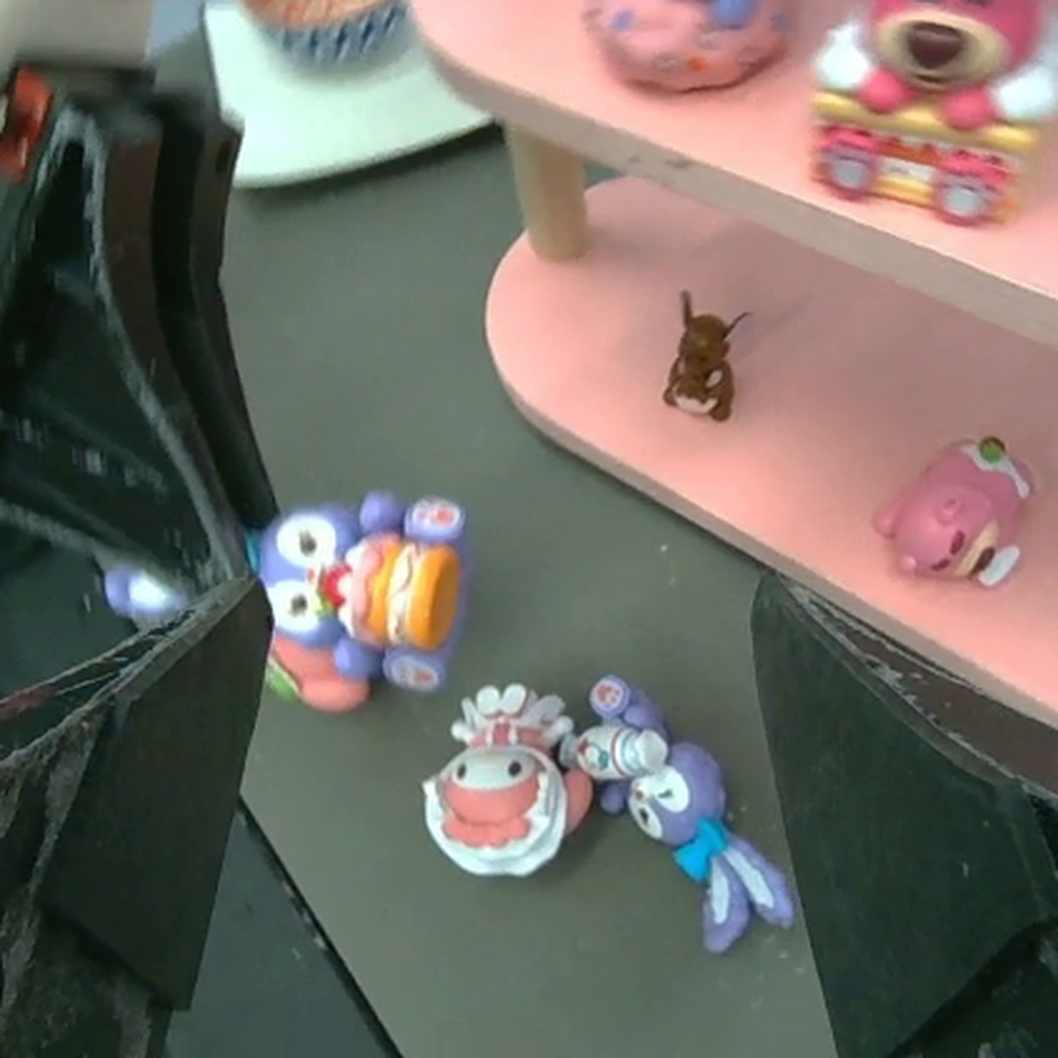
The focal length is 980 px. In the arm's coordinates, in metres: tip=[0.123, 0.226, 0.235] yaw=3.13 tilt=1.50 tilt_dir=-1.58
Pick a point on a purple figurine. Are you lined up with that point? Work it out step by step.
Purple figurine: at (671, 781)
Where the gripper would land if lowered straight down: (594, 916)
Gap right in the picture ≈ 0.028 m
Gap up in the picture ≈ 0.033 m
Picture right, in the arm's axes = (cos(yaw), sin(yaw)) = (cos(3.13), sin(3.13)) = (-1.000, 0.012)
Picture up, in the arm's axes = (-sin(yaw), cos(yaw)) = (-0.012, -1.000)
Move = gap right · picture right + gap up · picture up = 0.028 · (-1.000, 0.012) + 0.033 · (-0.012, -1.000) = (-0.028, -0.033) m
New position = tip + move = (0.123, 0.226) + (-0.028, -0.033) = (0.095, 0.193) m
Length of the move = √((-0.028)² + (-0.033)²) = 0.043 m
Lined up (within 0.02 m)? 0.043 ≥ 0.02, so no
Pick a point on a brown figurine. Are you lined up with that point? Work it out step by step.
Brown figurine: at (699, 388)
Where the gripper would land if lowered straight down: (594, 916)
Gap right in the picture ≈ 0.052 m
Gap up in the picture ≈ 0.186 m
Picture right, in the arm's axes = (cos(yaw), sin(yaw)) = (cos(3.13), sin(3.13)) = (-1.000, 0.012)
Picture up, in the arm's axes = (-sin(yaw), cos(yaw)) = (-0.012, -1.000)
Move = gap right · picture right + gap up · picture up = 0.052 · (-1.000, 0.012) + 0.186 · (-0.012, -1.000) = (-0.054, -0.185) m
New position = tip + move = (0.123, 0.226) + (-0.054, -0.185) = (0.069, 0.041) m
Length of the move = √((-0.054)² + (-0.185)²) = 0.193 m
Lined up (within 0.02 m)? 0.193 ≥ 0.02, so no
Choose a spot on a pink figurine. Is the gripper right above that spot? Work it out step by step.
Pink figurine: at (949, 526)
Where the gripper would land if lowered straight down: (594, 916)
Gap right in the picture ≈ 0.127 m
Gap up in the picture ≈ 0.104 m
Picture right, in the arm's axes = (cos(yaw), sin(yaw)) = (cos(3.13), sin(3.13)) = (-1.000, 0.012)
Picture up, in the arm's axes = (-sin(yaw), cos(yaw)) = (-0.012, -1.000)
Move = gap right · picture right + gap up · picture up = 0.127 · (-1.000, 0.012) + 0.104 · (-0.012, -1.000) = (-0.128, -0.102) m
New position = tip + move = (0.123, 0.226) + (-0.128, -0.102) = (-0.005, 0.124) m
Length of the move = √((-0.128)² + (-0.102)²) = 0.164 m
Lined up (within 0.02 m)? 0.164 ≥ 0.02, so no
